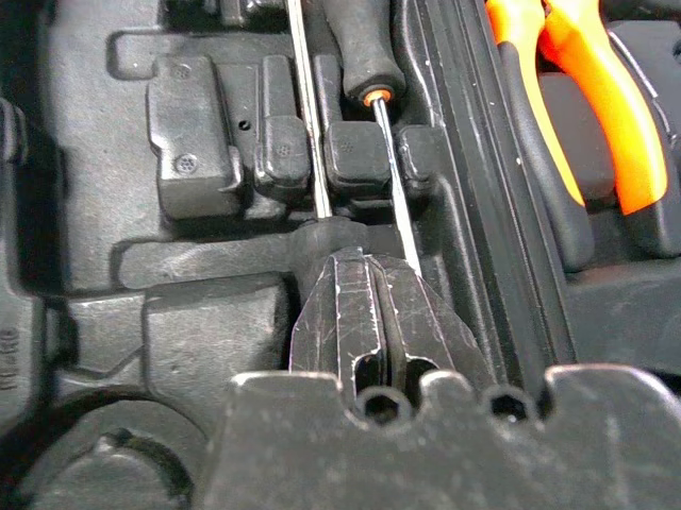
Q1. What distance separates the orange collar at (378, 97) from the camera?
A1. 13.3 cm.

Q2. Find the distance between pixel (582, 135) and the camera.
A2. 14.1 cm.

Q3. What's the depth of pixel (401, 401) in this frame?
A3. 6.6 cm.

Q4. What is the distance between the camera and pixel (183, 142)?
A4. 11.2 cm.

